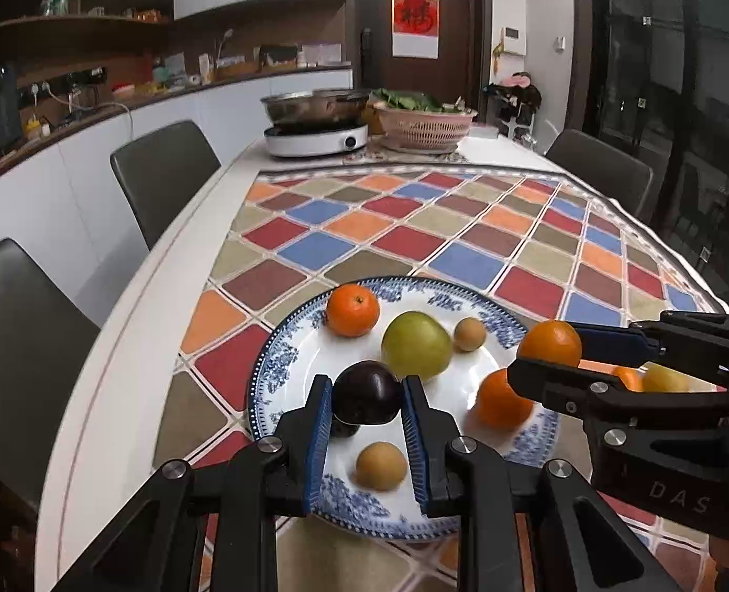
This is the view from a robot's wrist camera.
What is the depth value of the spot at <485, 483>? ~6.0 centimetres.
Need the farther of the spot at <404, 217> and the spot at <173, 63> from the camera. The spot at <173, 63>.
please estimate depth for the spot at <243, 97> ~147.3 centimetres.
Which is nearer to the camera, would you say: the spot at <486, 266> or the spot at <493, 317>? The spot at <493, 317>.
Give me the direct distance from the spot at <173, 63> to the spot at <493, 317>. ~234.0 centimetres.
